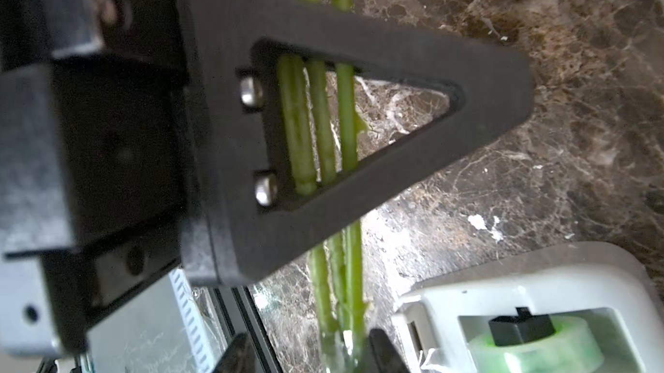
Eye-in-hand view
In the end effector frame, the vertical misalignment between the approach axis and the stems is 1 inch up.
Distance from the fingertips to the dispenser: 4 inches.
